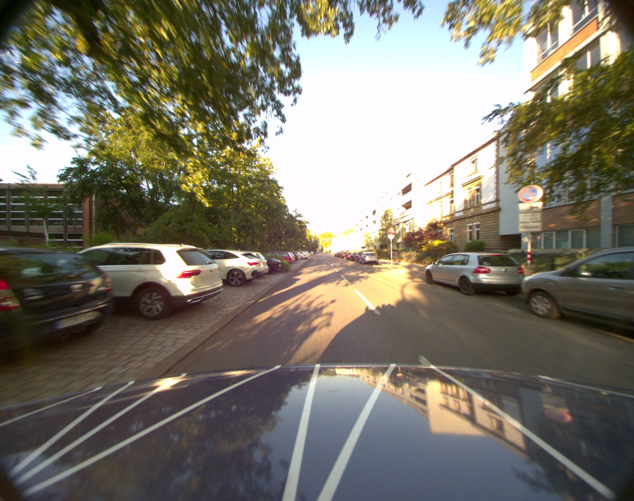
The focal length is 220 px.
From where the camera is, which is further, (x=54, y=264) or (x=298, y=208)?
(x=298, y=208)

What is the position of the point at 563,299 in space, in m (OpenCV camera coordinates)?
(4.98, 0.95, 4.52)

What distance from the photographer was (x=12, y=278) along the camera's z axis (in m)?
2.72

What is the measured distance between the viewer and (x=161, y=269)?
4.72 meters

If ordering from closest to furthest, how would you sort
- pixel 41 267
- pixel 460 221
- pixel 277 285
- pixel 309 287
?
pixel 41 267, pixel 309 287, pixel 277 285, pixel 460 221

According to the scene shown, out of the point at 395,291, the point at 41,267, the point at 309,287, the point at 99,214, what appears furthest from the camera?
the point at 99,214

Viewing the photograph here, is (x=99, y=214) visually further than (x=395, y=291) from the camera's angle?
Yes

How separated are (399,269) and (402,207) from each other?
2564 cm

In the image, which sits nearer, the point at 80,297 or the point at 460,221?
the point at 80,297

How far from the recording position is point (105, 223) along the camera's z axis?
21.1 m

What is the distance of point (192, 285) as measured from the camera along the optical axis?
4923 mm

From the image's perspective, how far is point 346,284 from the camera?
10.6m

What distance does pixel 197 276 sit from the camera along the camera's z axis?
5.08 meters

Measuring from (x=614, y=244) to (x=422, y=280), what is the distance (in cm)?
982

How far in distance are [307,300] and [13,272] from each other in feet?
19.7

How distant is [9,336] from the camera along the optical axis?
251cm

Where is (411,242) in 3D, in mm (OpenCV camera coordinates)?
(11436, -1313, 27225)

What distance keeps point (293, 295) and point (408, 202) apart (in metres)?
36.6

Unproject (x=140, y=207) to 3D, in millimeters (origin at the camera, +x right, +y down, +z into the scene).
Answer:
(-17638, -4497, 22098)

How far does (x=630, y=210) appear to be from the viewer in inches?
429

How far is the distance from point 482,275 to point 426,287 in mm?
2654

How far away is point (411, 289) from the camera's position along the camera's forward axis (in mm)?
9510

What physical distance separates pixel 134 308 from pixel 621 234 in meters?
20.7
